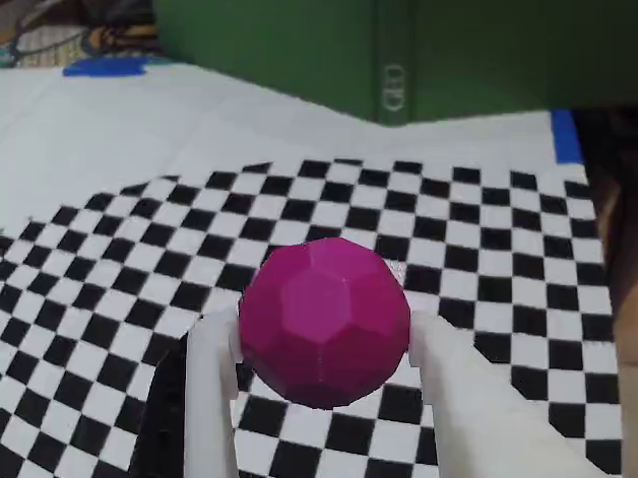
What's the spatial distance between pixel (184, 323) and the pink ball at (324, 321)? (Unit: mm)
About 191 mm apart.
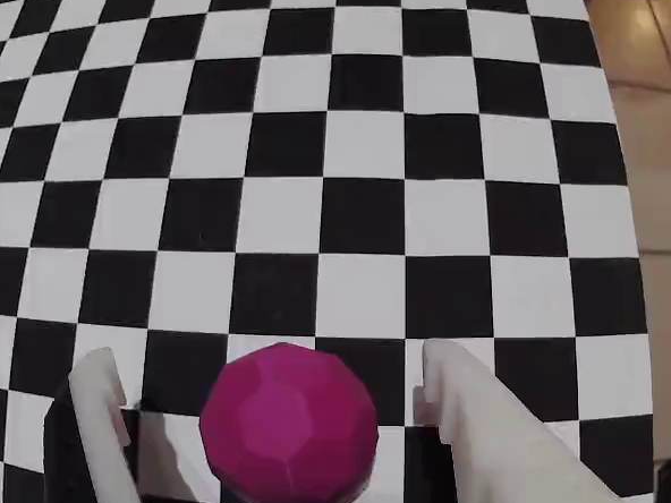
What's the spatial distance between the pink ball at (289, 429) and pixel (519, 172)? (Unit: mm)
About 90 mm apart.
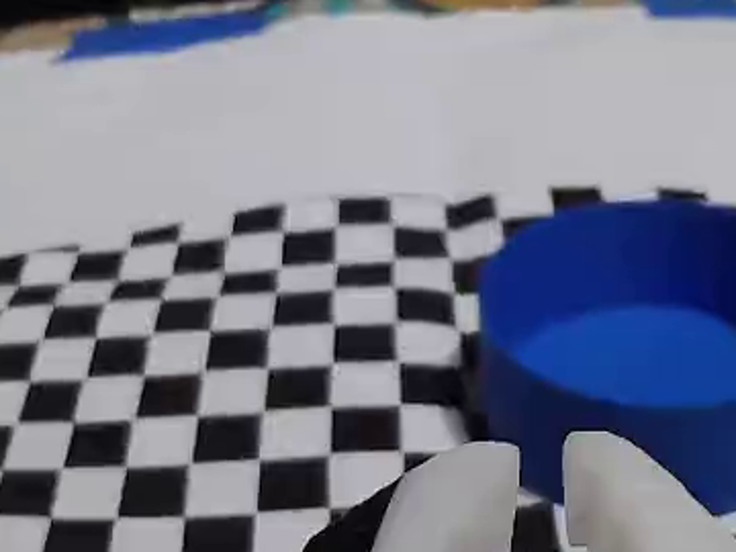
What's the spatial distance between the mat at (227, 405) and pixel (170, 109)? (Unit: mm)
About 223 mm apart.
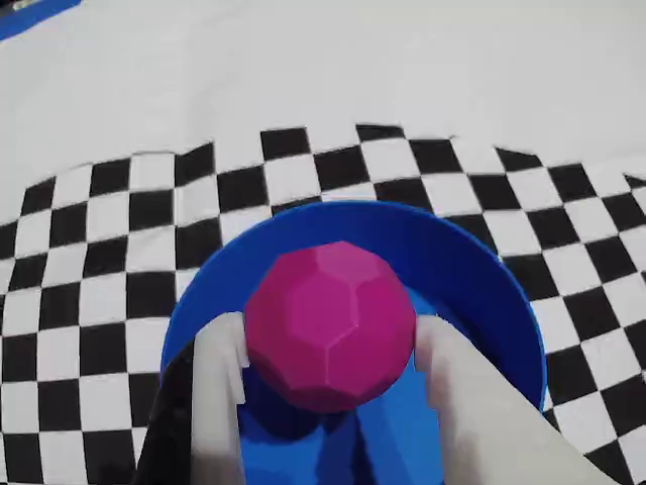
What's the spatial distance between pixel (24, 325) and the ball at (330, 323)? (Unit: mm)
About 147 mm apart.
